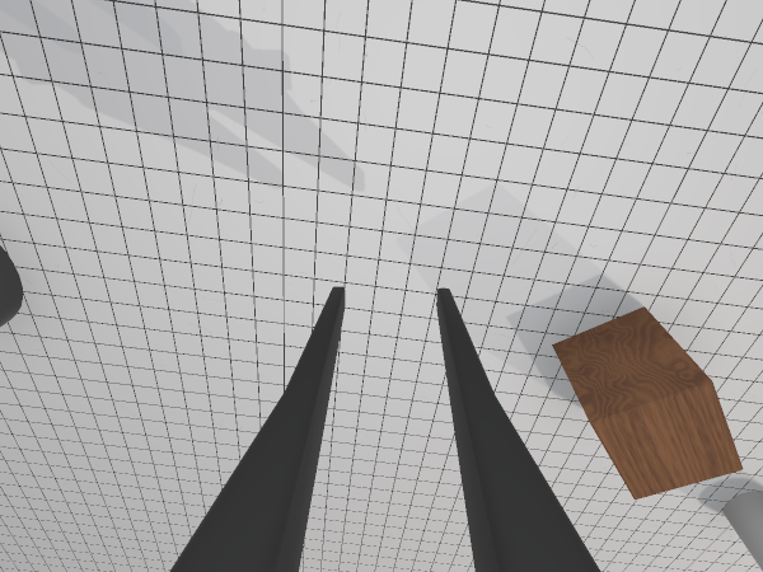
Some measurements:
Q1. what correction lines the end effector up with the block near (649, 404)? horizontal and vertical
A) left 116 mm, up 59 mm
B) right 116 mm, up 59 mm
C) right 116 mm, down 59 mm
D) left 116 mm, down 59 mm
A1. C

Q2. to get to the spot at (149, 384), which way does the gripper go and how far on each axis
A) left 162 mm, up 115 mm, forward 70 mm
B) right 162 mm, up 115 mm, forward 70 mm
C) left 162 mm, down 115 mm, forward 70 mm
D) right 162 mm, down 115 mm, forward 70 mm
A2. C

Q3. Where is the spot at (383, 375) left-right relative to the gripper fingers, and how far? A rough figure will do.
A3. left 5 mm

